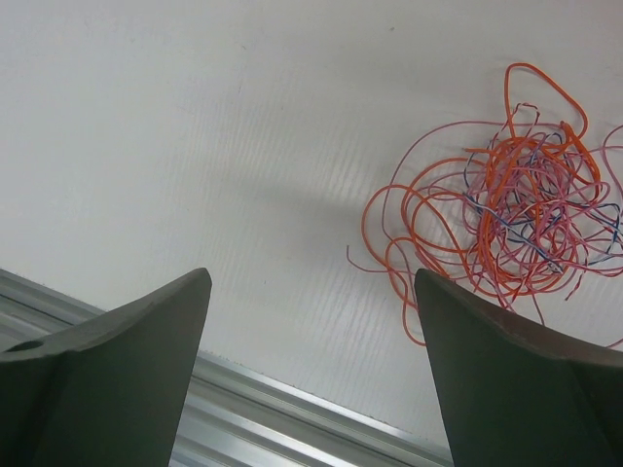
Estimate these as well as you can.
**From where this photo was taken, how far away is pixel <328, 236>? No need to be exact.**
27 cm.

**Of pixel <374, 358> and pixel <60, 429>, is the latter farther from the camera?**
No.

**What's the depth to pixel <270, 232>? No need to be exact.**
28 cm.

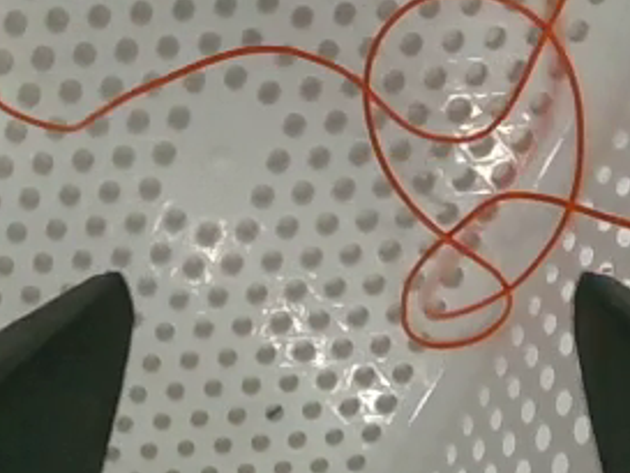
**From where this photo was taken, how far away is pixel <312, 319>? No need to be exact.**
29 cm.

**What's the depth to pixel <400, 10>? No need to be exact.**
26 cm.

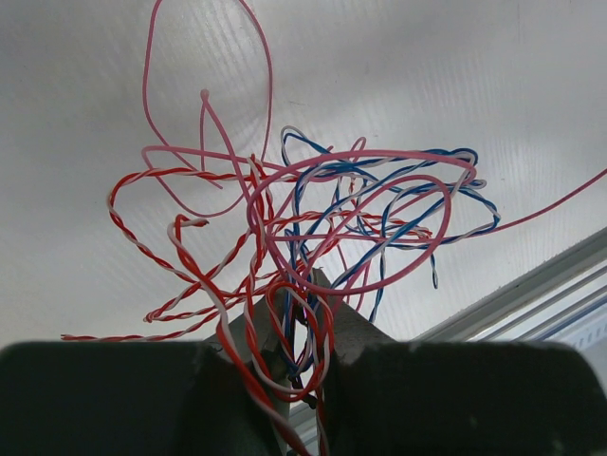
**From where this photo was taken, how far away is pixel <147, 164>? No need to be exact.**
17 cm.

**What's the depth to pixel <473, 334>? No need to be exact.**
32 cm.

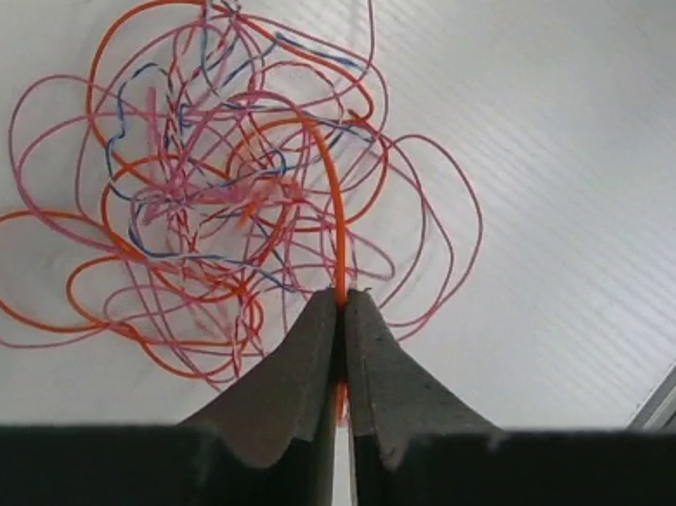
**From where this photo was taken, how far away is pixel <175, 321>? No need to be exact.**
28 cm.

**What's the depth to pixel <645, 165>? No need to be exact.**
30 cm.

